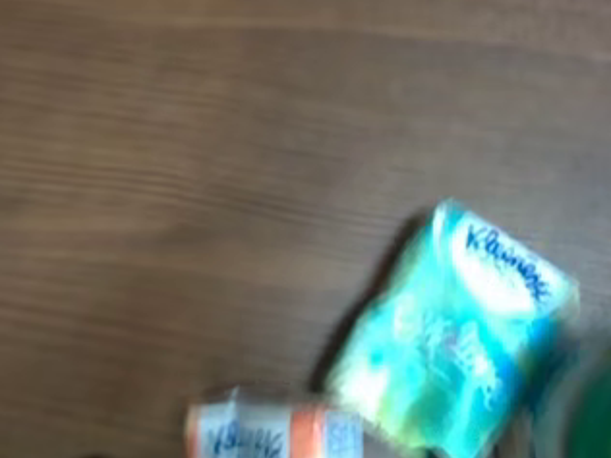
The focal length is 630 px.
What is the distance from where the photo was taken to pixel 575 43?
0.246 metres

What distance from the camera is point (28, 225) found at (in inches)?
9.07

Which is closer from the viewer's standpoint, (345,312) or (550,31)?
(345,312)

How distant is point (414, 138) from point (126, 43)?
0.117m

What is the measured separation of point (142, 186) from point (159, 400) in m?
0.080

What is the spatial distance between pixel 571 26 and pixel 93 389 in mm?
221

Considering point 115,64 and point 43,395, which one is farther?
point 115,64

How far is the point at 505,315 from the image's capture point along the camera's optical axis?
19.8 centimetres

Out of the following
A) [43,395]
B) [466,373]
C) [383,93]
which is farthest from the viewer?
[383,93]

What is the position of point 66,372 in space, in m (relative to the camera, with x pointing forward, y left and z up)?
(0.219, 0.087, -0.052)

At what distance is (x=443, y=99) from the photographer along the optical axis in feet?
0.792

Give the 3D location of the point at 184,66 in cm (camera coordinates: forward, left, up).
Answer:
(24.4, 4.7, 6.3)

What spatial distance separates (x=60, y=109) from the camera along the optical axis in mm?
240

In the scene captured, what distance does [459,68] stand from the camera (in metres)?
0.244

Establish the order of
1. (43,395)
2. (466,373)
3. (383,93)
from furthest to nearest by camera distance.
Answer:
(383,93)
(43,395)
(466,373)

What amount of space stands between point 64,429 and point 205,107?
0.131 metres

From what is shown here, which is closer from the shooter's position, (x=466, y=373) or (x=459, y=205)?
(x=466, y=373)

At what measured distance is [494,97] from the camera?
0.792 ft

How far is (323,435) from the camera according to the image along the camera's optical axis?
0.184 metres

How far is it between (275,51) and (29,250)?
0.395 feet

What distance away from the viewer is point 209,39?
0.246 metres

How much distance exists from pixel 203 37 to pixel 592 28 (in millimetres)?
145

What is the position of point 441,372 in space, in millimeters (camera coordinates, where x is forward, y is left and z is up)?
(194, -41, -44)
